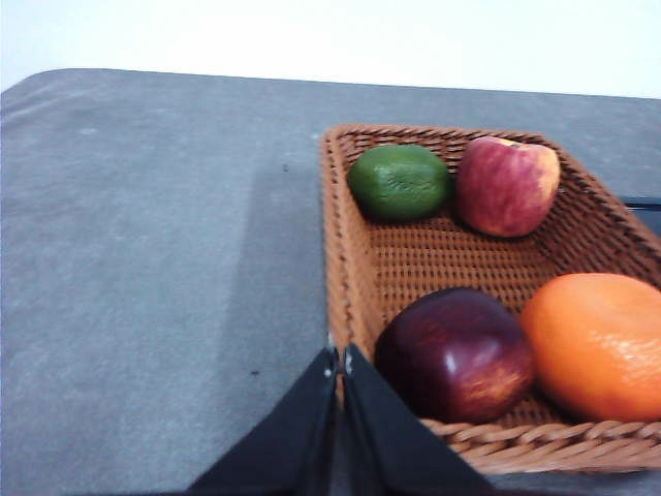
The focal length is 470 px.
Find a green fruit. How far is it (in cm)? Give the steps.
Position in the image: (400, 182)
Endpoints: (398, 145), (401, 222)
Size in the image = √((401 − 398)² + (222 − 145)²) = 77 px
True size ≈ 5.6 cm
Depth = focal length × true size / size in the image = 470 × 5.6 / 77 = 34.2 cm
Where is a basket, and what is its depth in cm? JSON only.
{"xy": [347, 247], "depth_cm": 24.4}
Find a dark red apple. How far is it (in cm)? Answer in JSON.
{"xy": [454, 355], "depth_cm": 19.0}
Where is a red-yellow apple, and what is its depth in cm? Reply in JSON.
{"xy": [505, 186], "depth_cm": 32.2}
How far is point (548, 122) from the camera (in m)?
0.613
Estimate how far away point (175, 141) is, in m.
0.491
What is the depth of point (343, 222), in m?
0.264
